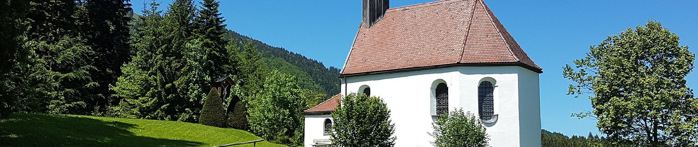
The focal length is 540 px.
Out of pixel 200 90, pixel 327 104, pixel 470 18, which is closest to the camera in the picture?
pixel 470 18

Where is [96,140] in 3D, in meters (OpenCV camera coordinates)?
(-10.83, 2.89, 23.00)

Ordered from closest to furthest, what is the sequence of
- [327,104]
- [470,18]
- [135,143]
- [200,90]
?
1. [135,143]
2. [470,18]
3. [327,104]
4. [200,90]

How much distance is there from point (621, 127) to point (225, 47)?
3389 centimetres

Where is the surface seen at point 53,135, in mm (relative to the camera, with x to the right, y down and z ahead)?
(-12265, 2587, 22281)

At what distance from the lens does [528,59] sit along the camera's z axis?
92.7 feet

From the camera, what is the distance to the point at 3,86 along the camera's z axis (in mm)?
18547

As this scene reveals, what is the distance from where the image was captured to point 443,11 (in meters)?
30.5

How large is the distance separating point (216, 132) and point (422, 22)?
13.8 metres

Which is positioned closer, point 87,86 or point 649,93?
point 649,93

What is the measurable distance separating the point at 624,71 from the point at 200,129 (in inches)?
930

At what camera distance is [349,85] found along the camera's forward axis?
103 feet

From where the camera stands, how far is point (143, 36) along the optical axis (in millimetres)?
42062

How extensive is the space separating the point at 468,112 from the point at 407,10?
8.91m

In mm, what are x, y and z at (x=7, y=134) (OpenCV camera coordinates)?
(-13239, 2360, 20812)

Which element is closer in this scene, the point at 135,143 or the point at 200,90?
the point at 135,143

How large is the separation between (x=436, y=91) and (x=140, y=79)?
24.0 meters

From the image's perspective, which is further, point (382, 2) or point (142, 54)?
point (142, 54)

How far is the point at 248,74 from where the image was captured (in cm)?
5244

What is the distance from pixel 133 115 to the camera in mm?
40938

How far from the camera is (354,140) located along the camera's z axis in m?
24.1

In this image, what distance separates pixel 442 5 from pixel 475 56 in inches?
205

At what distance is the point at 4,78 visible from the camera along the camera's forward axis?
707 inches
